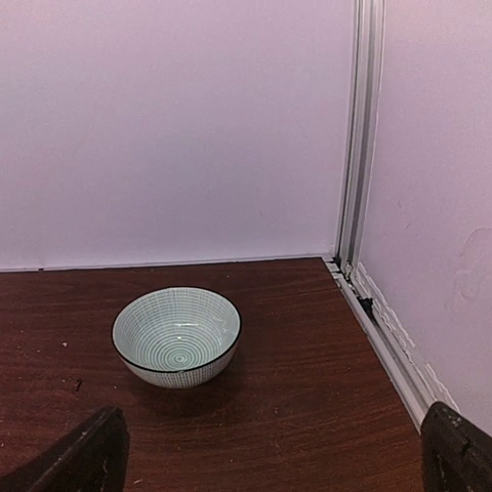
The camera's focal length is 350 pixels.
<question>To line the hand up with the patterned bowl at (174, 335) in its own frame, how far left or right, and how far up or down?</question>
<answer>8.9 cm left, 11.7 cm down</answer>
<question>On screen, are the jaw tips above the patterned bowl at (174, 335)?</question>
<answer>no</answer>
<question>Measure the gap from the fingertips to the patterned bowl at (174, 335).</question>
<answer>23.8 cm</answer>
